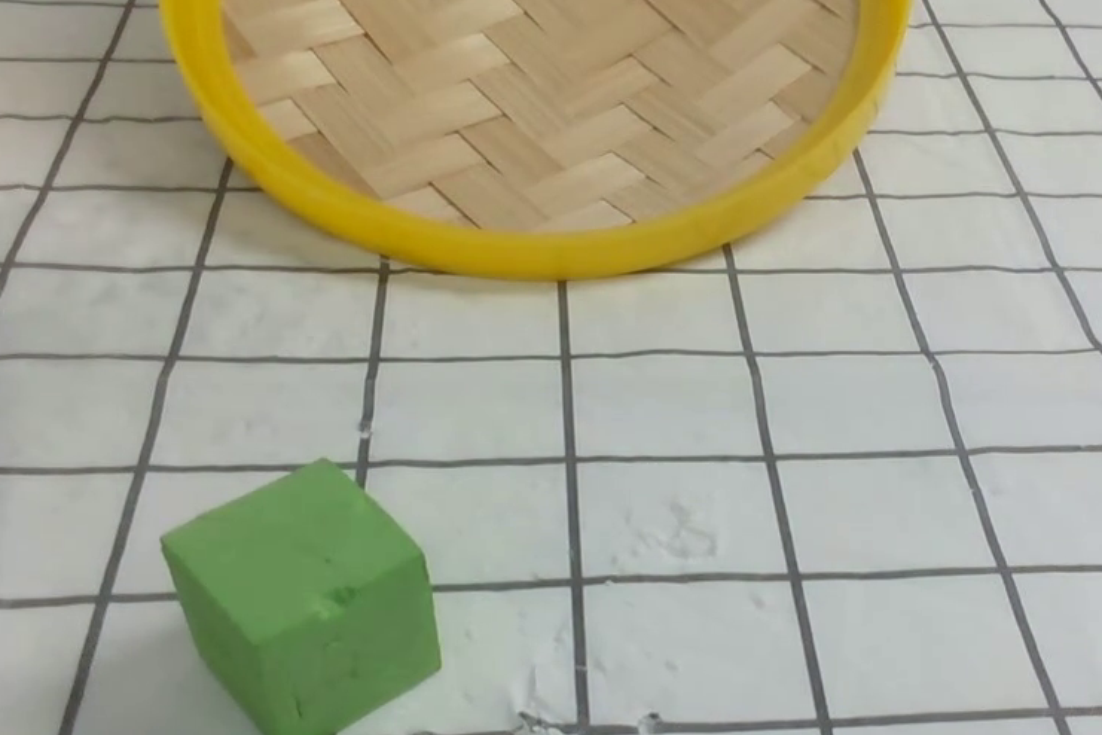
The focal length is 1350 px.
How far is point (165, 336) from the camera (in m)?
0.34
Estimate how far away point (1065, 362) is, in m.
0.35
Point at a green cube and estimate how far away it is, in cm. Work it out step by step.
Pixel: (296, 564)
Edges: (249, 494), (372, 710)
Span in the image = sqrt((372 - 249)^2 + (710 - 494)^2) = 249 px
True span ≈ 4.6 cm
Depth = focal length * true span / span in the image = 1350 * 4.6 / 249 = 24.9 cm
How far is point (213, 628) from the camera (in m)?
0.24
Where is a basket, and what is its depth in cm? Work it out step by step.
Pixel: (521, 121)
Edges: (207, 122), (867, 122)
Span in the image = 867 - 207 = 660 px
True span ≈ 17.7 cm
Depth = focal length * true span / span in the image = 1350 * 17.7 / 660 = 36.2 cm
